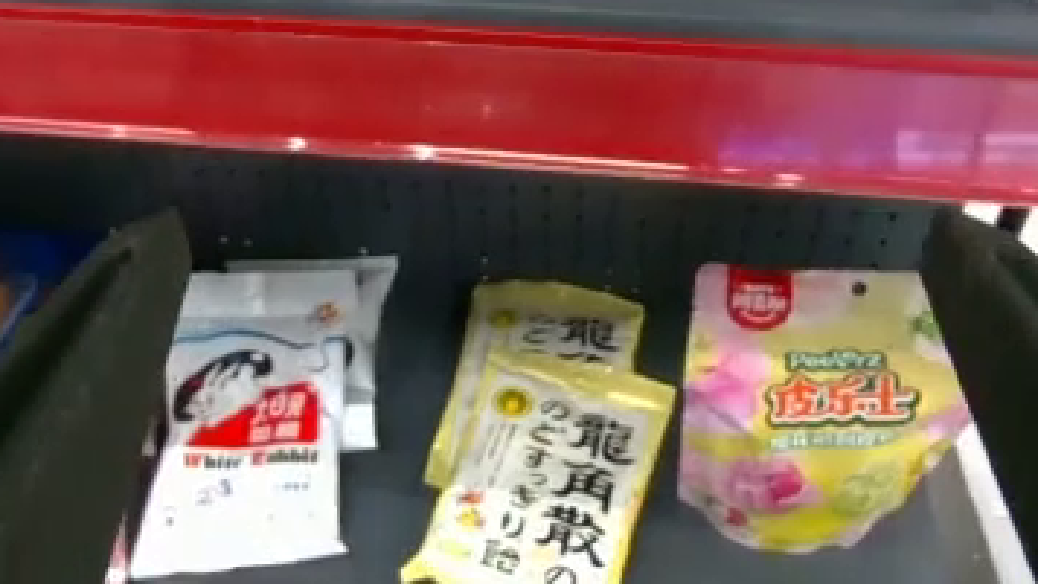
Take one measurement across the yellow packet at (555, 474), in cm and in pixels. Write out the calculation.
True size ≈ 12.9 cm
Edges: (455, 444), (644, 502)
Size in the image = √((644 - 455)² + (502 - 444)²) = 198 px
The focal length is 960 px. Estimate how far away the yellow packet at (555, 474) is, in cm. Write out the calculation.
Distance = focal length · true size / size in the image = 960 · 12.9 / 198 = 62.5 cm
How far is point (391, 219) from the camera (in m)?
0.746
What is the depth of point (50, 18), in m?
0.287
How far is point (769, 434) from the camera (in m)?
0.548
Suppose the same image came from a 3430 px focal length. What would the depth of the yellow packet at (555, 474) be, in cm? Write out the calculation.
Distance = focal length · true size / size in the image = 3430 · 12.9 / 198 = 223.5 cm
